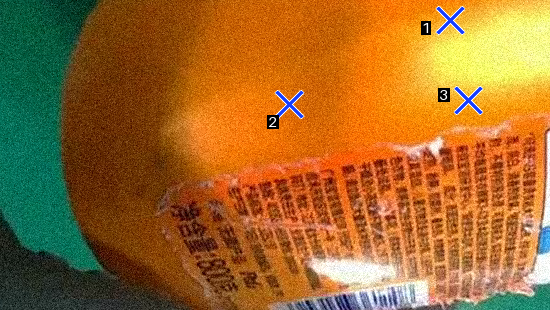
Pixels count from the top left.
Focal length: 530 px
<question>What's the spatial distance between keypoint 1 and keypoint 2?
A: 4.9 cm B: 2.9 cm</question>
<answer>B</answer>
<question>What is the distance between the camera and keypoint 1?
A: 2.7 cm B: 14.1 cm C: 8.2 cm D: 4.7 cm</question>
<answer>C</answer>
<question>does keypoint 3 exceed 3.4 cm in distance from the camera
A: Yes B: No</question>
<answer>A</answer>
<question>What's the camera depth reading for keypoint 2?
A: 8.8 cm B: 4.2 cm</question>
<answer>A</answer>
